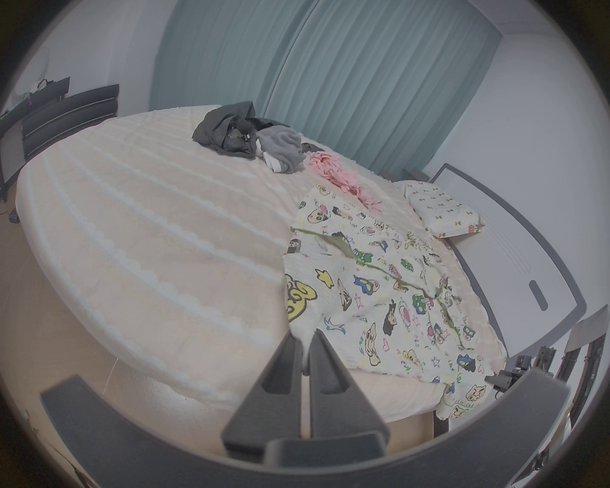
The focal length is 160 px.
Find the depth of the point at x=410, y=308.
284 mm
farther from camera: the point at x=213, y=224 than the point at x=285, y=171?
No
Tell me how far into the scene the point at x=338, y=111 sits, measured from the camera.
1226 mm
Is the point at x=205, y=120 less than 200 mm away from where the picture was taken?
No
